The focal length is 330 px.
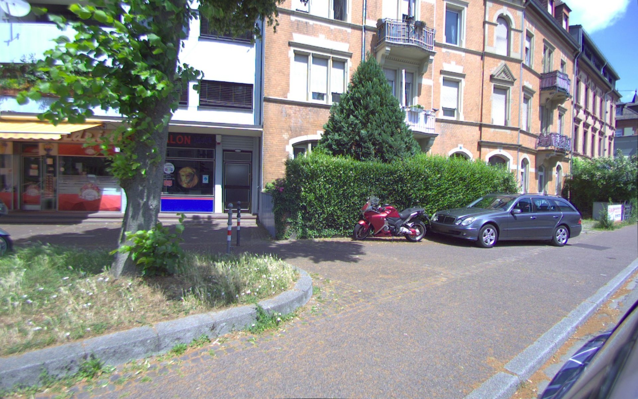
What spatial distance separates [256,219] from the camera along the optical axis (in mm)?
12883

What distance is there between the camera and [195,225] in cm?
1175

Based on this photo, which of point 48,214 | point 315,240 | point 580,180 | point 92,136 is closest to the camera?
point 92,136

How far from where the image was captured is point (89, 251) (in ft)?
16.5

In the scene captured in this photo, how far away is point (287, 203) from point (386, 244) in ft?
9.08

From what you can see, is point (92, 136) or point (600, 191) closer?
point (92, 136)

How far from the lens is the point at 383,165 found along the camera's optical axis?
31.7ft

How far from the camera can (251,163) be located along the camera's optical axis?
13995 mm

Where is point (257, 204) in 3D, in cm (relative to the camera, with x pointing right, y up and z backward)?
(-238, -36, -1366)

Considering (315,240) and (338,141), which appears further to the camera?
(338,141)

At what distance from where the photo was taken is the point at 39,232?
950 centimetres

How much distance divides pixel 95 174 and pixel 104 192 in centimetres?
779

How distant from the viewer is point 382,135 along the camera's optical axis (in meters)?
10.3

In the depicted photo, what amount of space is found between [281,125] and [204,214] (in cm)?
446

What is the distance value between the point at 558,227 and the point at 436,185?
11.8 ft

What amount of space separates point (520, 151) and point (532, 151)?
5.72ft

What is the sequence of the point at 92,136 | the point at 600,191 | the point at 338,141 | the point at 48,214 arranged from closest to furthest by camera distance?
the point at 92,136 → the point at 338,141 → the point at 48,214 → the point at 600,191

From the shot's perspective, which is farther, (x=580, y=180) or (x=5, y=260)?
(x=580, y=180)

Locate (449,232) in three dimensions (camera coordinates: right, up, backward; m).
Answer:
(3.73, -0.98, -9.13)

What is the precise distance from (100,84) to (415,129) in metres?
12.2

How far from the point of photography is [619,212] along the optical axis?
1658 centimetres

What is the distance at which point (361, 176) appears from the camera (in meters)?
9.37

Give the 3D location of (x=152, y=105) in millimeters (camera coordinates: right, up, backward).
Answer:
(-1867, 1001, -3798)
